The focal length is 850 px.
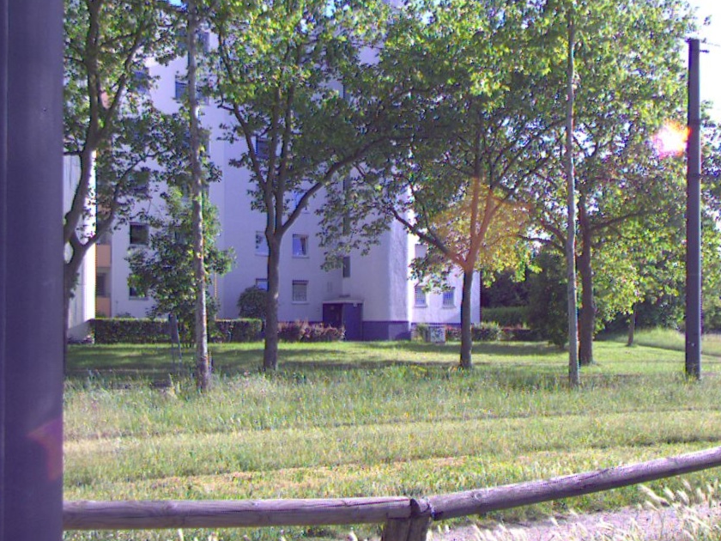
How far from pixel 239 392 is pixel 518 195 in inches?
990

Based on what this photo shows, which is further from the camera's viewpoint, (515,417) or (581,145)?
(581,145)

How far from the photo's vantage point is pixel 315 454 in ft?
28.0

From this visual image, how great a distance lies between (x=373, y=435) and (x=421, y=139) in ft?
77.8

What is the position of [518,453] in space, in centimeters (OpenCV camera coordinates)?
(161, 181, 863)

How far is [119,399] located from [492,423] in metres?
5.15

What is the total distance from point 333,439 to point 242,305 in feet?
128

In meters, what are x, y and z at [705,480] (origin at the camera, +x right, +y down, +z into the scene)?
(3.05, 1.80, 7.56)

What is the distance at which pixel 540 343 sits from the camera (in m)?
47.9

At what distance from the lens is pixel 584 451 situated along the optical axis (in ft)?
29.2

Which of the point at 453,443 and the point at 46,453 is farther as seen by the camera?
the point at 453,443

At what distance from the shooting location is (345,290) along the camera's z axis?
53955 mm

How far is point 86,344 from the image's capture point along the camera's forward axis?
3249cm

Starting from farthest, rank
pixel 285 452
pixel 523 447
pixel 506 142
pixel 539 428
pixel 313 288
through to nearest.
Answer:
pixel 313 288 > pixel 506 142 > pixel 539 428 > pixel 523 447 > pixel 285 452

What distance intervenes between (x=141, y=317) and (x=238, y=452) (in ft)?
112

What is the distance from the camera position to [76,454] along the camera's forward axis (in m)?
7.58

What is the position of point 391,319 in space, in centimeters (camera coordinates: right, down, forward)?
(189, 290, 5209)

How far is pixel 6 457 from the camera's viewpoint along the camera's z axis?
7.55 m

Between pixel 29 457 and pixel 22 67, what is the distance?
6.65 m

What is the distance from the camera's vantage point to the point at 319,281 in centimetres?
5400

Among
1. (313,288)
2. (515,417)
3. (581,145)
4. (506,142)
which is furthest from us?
(313,288)

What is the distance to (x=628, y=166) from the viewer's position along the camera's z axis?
33721 millimetres
